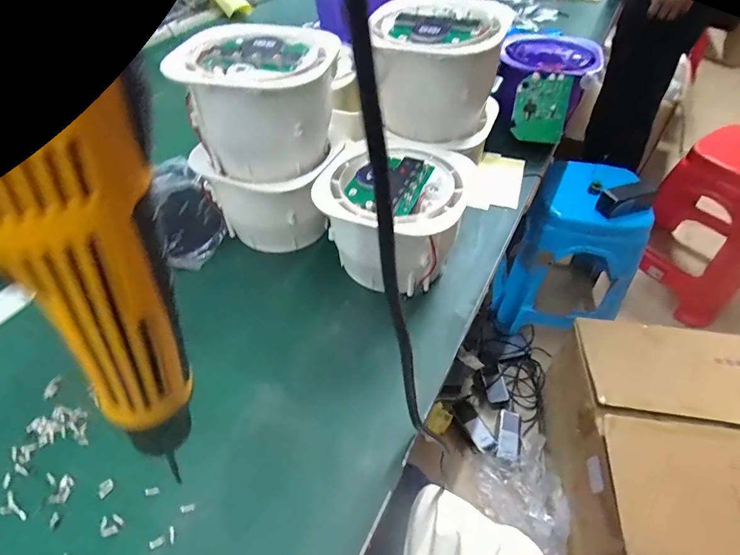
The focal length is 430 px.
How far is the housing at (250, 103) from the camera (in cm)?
39.4
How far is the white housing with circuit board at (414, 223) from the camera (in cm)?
42.7
